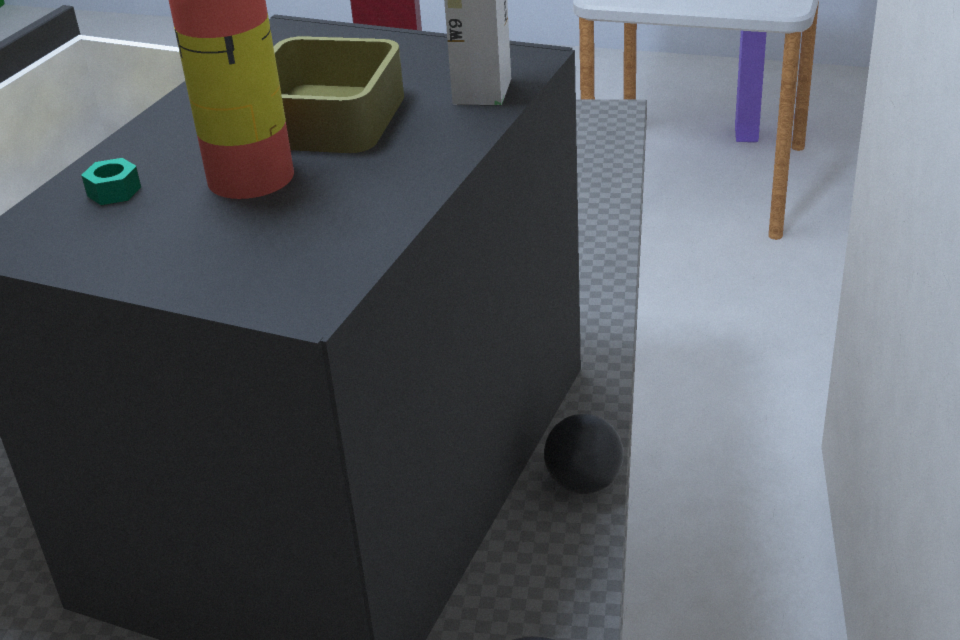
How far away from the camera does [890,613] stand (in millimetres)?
1384

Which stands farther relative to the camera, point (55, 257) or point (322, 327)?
point (55, 257)

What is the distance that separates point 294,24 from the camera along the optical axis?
43.34 inches

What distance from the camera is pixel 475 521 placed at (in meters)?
1.005

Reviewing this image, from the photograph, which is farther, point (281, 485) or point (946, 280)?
point (946, 280)

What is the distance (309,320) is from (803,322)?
1678mm

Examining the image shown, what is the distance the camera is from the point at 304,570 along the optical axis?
83.8cm

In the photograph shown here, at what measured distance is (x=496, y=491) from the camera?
40.93 inches

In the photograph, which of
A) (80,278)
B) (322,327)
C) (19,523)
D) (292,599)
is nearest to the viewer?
(322,327)

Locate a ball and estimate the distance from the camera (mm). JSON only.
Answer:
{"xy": [583, 453], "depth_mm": 1026}

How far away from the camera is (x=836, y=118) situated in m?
2.899

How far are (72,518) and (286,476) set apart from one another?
0.726ft

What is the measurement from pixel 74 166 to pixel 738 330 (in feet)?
5.092

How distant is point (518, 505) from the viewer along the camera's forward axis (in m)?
1.061

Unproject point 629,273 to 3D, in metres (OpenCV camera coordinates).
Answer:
(0.158, -0.049, 1.337)

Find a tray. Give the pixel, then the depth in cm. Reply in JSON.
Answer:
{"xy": [338, 78], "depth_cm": 97.9}

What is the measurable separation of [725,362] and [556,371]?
43.64 inches

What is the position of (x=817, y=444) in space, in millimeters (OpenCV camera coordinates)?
(534, 197, 1998)

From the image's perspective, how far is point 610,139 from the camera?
5.207 feet
